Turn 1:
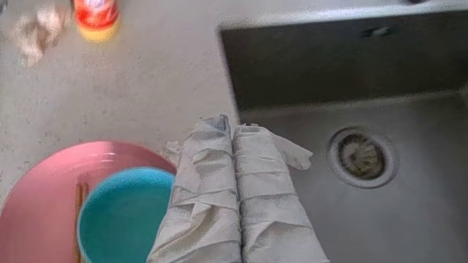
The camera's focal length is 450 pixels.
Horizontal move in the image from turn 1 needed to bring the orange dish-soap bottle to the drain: right.
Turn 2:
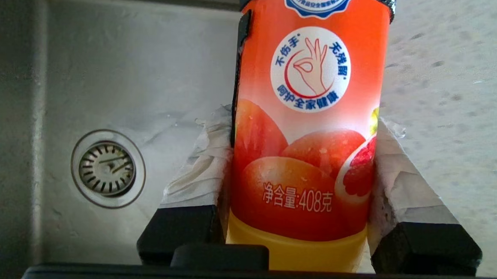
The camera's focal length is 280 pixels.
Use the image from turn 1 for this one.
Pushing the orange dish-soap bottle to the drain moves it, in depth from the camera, farther
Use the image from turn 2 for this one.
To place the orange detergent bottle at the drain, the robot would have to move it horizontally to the left in the image.
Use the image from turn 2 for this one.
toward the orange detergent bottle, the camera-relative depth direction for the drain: closer
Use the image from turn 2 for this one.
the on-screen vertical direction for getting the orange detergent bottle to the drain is down
